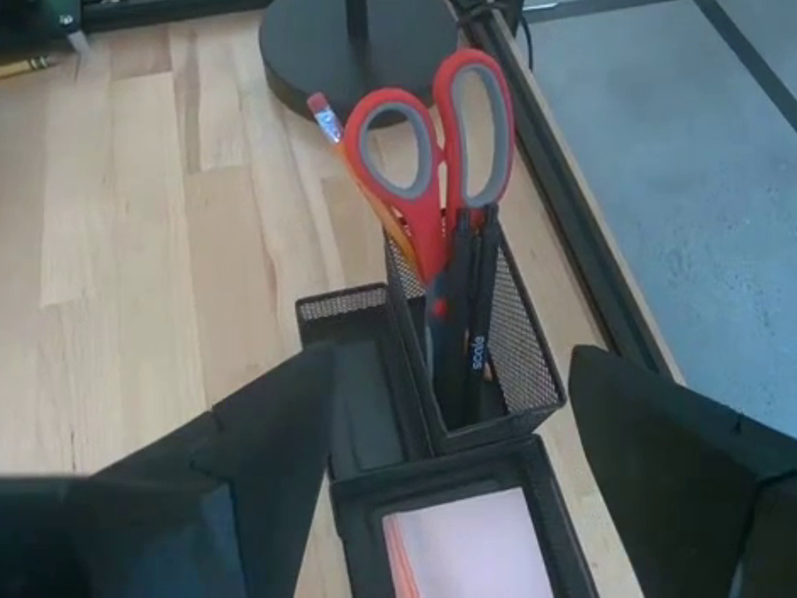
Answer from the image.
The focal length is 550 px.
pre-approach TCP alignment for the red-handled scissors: left: 0.005 metres; up: 0.012 metres
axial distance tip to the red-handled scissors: 0.137 metres
